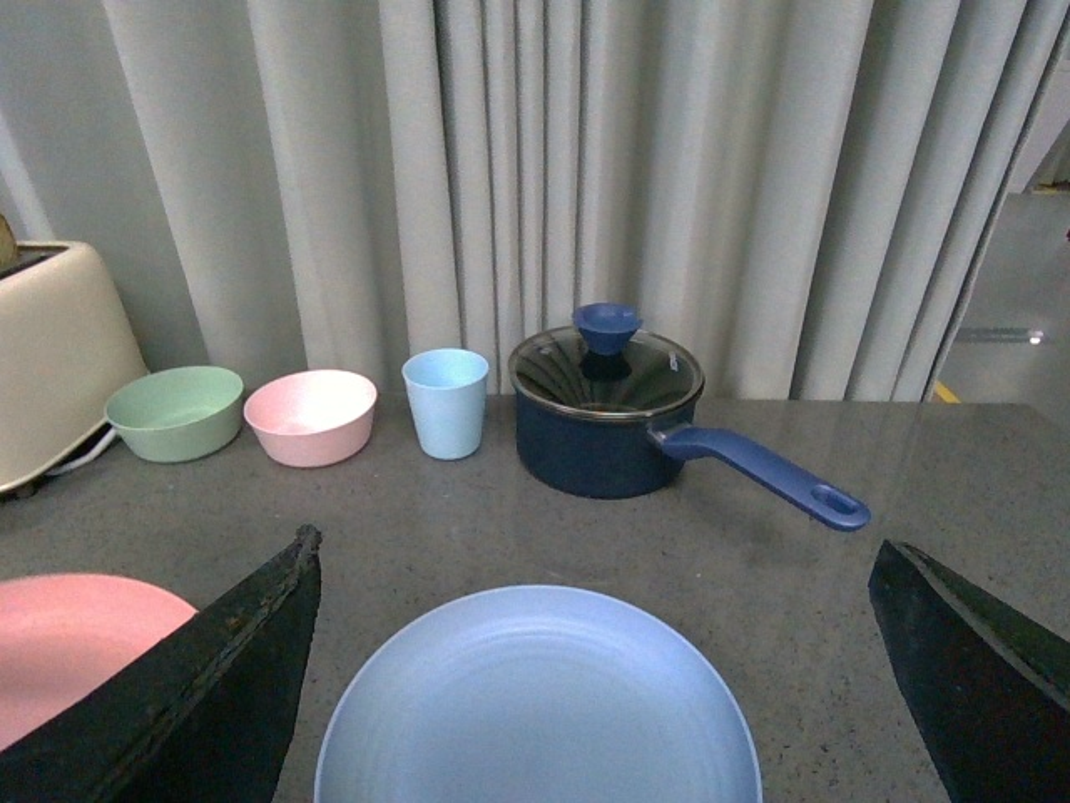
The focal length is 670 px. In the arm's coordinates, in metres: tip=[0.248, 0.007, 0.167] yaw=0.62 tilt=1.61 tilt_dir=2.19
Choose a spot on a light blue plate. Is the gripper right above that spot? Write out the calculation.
Light blue plate: pixel (537, 703)
Where the gripper would land: below the image
Offset right in the image ≈ -0.014 m
Offset up in the image ≈ 0.183 m
Image right, in the arm's axes = (cos(yaw), sin(yaw)) = (cos(0.62), sin(0.62)) = (0.814, 0.581)
Image up, in the arm's axes = (-sin(yaw), cos(yaw)) = (-0.581, 0.814)
Move = offset right × image right + offset up × image up = -0.014 × (0.814, 0.581) + 0.183 × (-0.581, 0.814) = (-0.118, 0.141) m
Goal = tip + move = (0.248, 0.007) + (-0.118, 0.141) = (0.130, 0.148) m
Distance to move = √((-0.118)² + 0.141²) = 0.184 m
Lined up (within 0.02 m)? 0.184 ≥ 0.02, so no
